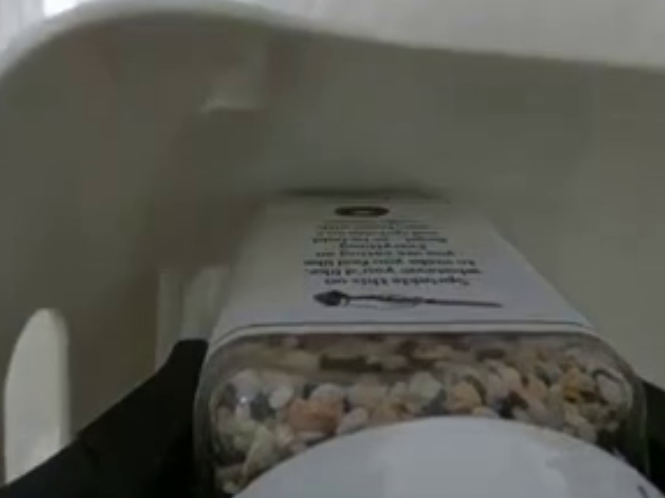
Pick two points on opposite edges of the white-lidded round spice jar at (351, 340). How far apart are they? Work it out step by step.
Real size ≈ 3.9 cm
Edges: (209, 352), (583, 321)
Size in pixels = √((583 − 209)² + (352 − 321)²) = 375 px
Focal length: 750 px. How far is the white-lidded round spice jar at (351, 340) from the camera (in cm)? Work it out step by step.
Distance from the camera = focal length × real size / size in pixels = 750 × 3.9 / 375 = 7.8 cm
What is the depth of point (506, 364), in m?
0.071
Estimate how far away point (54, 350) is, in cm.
16.4
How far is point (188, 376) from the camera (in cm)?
9.1
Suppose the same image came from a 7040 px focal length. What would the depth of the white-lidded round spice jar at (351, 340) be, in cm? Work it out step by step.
Distance from the camera = focal length × real size / size in pixels = 7040 × 3.9 / 375 = 73.2 cm
